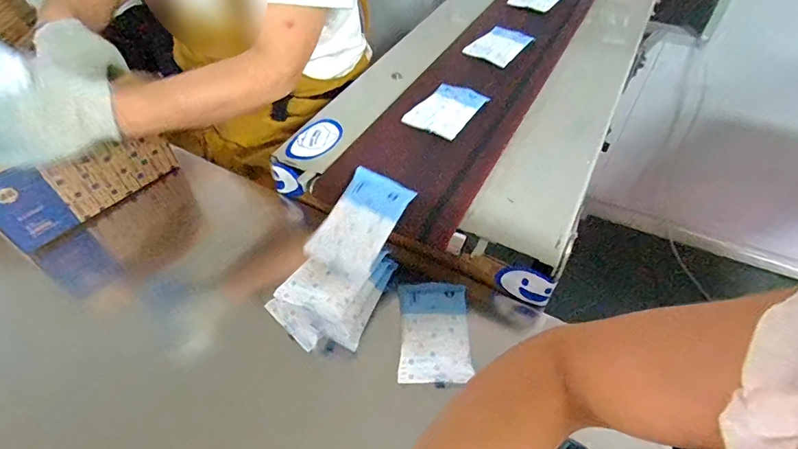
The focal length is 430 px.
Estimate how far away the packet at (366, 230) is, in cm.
53.4
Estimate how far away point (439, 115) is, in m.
0.662
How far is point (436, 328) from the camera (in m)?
0.515
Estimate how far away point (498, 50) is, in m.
0.792
